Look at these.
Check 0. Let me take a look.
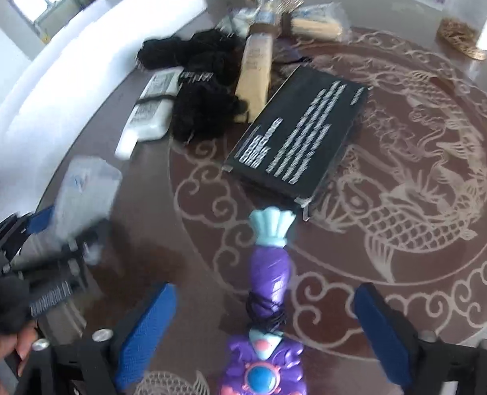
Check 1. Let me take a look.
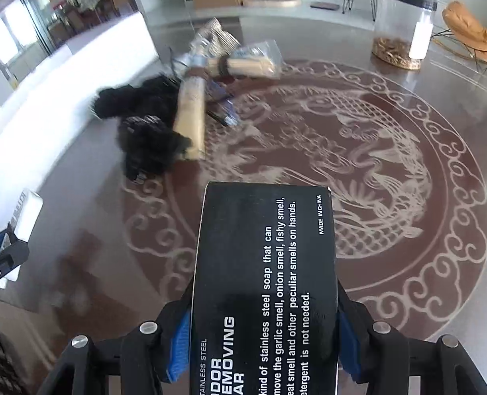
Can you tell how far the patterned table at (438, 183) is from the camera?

6 in.

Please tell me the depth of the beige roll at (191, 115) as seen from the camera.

8 in.

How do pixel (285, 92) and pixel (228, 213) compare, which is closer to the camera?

Pixel (228, 213).

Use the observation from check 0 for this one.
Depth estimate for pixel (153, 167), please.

8 in.

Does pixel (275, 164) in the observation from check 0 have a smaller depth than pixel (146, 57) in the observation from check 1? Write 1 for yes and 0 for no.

1

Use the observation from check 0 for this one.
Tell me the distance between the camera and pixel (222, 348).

5 in.

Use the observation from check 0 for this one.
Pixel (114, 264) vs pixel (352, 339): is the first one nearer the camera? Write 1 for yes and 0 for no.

0

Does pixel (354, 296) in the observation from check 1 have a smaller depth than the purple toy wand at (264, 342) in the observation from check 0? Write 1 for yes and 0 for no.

0

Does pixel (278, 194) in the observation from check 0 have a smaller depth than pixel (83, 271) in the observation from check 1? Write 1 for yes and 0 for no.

1

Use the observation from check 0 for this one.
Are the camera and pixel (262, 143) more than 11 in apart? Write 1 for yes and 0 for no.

0

